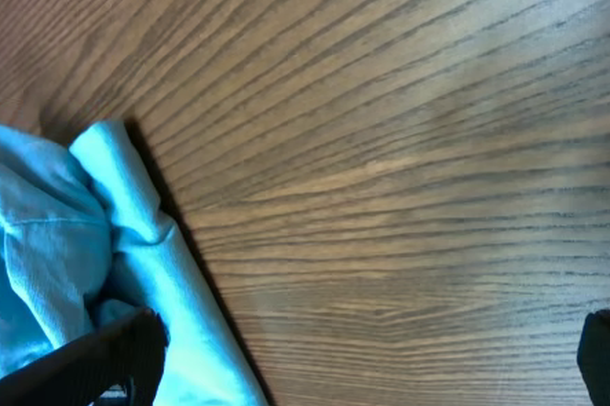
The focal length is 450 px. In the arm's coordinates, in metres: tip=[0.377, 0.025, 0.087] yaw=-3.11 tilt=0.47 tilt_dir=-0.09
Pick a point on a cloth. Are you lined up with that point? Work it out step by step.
Cloth: at (75, 244)
Where the gripper would land: (482, 178)
Error right in the picture: about -0.222 m
Error up in the picture: about -0.068 m
Picture right, in the arm's axes = (cos(yaw), sin(yaw)) = (cos(-3.11), sin(-3.11)) = (-1.000, -0.032)
Picture up, in the arm's axes = (-sin(yaw), cos(yaw)) = (0.032, -1.000)
Move = error right * picture right + error up * picture up = -0.222 * (-1.000, -0.032) + (-0.068) * (0.032, -1.000) = (0.220, 0.075) m
Target = tip + move = (0.377, 0.025) + (0.220, 0.075) = (0.597, 0.100) m
Length of the move = sqrt(0.220^2 + 0.075^2) = 0.232 m
Lined up (within 0.02 m)? 0.232 >= 0.02, so no
